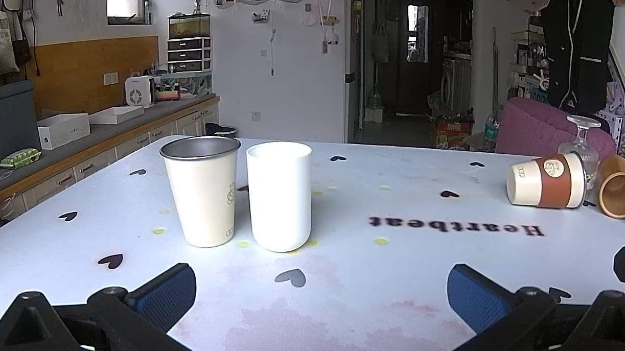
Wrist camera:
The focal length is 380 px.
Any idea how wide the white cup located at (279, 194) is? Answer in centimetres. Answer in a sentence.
The real width of the white cup located at (279, 194) is roughly 5.8 centimetres.

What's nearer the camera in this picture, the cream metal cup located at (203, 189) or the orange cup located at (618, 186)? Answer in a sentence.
Out of the cream metal cup located at (203, 189) and the orange cup located at (618, 186), closest to the camera is the cream metal cup.

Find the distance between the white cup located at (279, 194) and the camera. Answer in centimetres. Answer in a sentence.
Measured from the camera, the white cup located at (279, 194) is 34.5 centimetres away.

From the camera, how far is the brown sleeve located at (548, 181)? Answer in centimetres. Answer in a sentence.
From the viewpoint of this photo, the brown sleeve located at (548, 181) is 43.1 centimetres away.

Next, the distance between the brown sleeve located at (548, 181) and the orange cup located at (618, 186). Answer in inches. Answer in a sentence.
Between the brown sleeve located at (548, 181) and the orange cup located at (618, 186), the distance is 6.0 inches.

